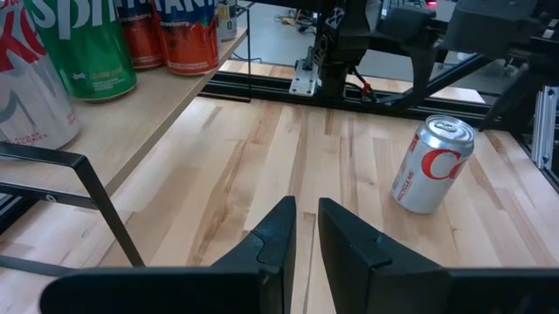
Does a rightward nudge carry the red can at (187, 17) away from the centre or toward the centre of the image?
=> Toward the centre.
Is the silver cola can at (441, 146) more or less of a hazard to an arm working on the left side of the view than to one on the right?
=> Less.
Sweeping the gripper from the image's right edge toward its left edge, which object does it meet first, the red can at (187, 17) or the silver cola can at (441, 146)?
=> The silver cola can.
